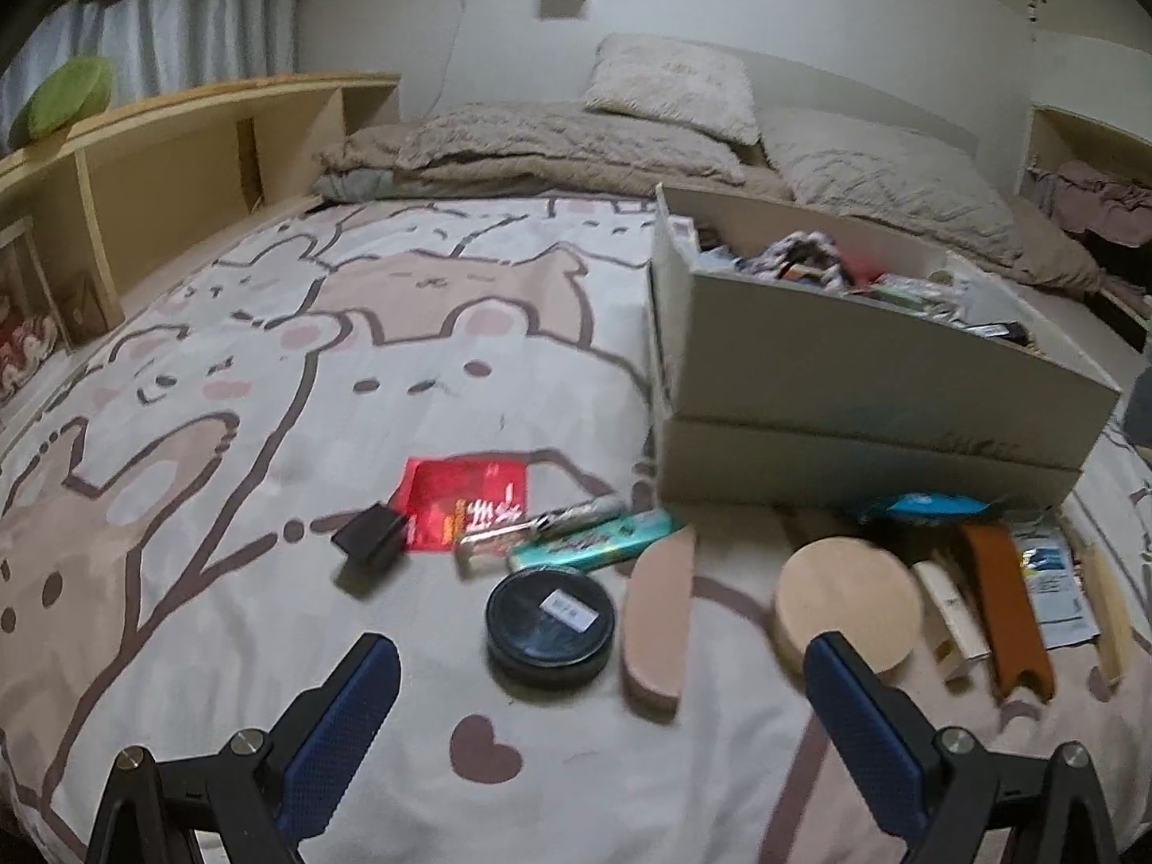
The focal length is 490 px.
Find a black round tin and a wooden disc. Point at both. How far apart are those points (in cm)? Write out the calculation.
Black round tin: at (551, 622), depth ≈ 17.2 cm
Wooden disc: at (847, 586), depth ≈ 18.0 cm
Difference across the image ≈ 11.9 cm
Depth difference = 18.0 - 17.2 = 0.8 cm
Straight-line distance = √(difference across the image² + depth difference²) = √(11.9² + 0.8²) = 11.9 cm
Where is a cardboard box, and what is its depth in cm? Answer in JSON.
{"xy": [790, 392], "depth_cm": 20.1}
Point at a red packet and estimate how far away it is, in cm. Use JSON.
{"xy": [445, 500], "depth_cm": 22.8}
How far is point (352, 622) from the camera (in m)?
0.176
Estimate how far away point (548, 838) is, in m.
0.126
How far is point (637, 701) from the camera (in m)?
0.164
